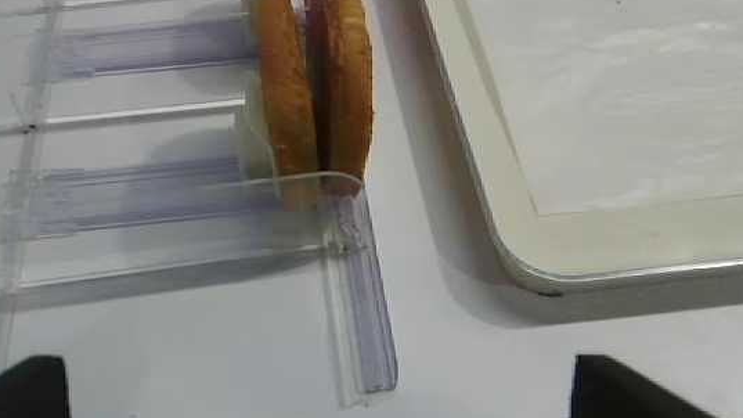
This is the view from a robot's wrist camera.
Prompt: distance from fingertips to the tray at pixel [594, 251]? In m, please.
Response: Close to 0.246 meters.

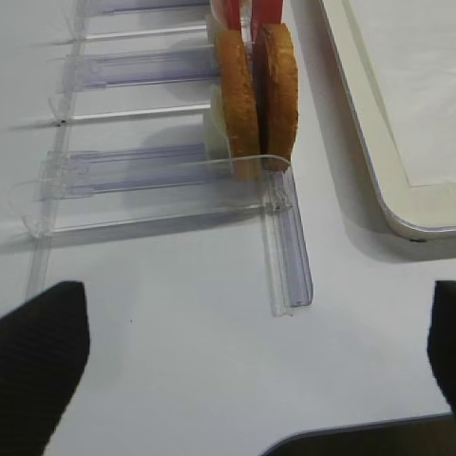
Prompt: distance from fingertips to the bun halves at pixel [280, 90]? In m, please.
Response: Close to 0.175 meters.

